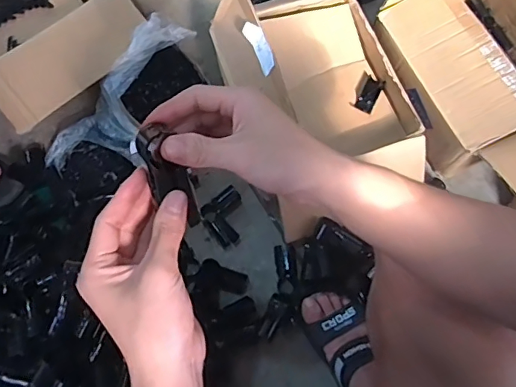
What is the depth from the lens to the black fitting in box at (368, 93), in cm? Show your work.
Edge pixels: (376, 77), (358, 110)
Actual span parallel to the image plane ≈ 7.0 cm
Span in pixels = √((376 - 358)² + (110 - 77)²) = 38 px
Focal length ≈ 490 px
Distance = focal length × actual span / span in pixels = 490 × 7.0 / 38 = 90.3 cm
